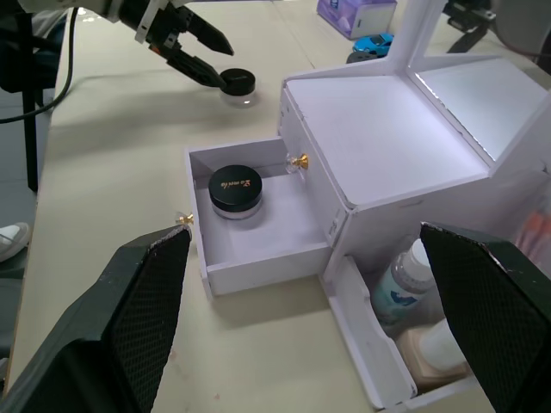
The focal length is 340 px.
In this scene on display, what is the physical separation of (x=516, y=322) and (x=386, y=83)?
310mm

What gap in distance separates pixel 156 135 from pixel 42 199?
0.144 m

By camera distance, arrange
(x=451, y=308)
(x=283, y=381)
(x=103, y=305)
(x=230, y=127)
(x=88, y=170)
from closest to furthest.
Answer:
(x=103, y=305) < (x=451, y=308) < (x=283, y=381) < (x=88, y=170) < (x=230, y=127)

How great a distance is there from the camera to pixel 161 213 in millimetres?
353

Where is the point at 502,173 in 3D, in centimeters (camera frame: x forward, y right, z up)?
(25.0, 16.9, 2.3)

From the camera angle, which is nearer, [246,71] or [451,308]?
[451,308]

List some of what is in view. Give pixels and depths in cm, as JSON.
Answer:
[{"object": "organizer", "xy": [379, 164], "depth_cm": 25.7}]

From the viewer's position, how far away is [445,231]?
0.090m

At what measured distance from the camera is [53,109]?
43.9 cm

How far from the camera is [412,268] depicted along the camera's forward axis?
225mm

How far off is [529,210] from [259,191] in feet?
0.759

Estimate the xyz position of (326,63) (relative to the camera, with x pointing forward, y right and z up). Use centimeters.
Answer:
(57.1, 8.7, 23.8)

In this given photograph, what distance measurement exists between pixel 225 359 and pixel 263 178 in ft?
0.626

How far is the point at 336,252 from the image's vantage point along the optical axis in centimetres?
26.8

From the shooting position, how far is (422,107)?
31.2cm

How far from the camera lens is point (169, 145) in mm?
414

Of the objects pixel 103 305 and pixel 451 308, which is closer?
pixel 103 305

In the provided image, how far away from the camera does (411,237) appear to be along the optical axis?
0.267 meters
